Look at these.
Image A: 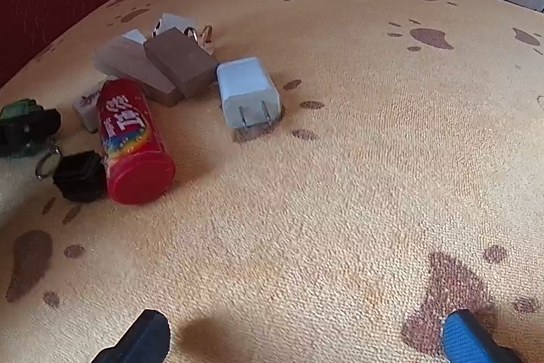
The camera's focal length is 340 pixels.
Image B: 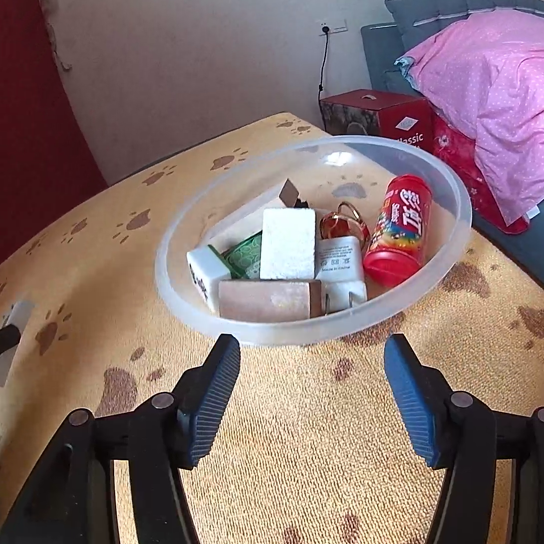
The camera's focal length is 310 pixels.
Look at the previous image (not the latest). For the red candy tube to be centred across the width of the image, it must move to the right.
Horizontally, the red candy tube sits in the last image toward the right.
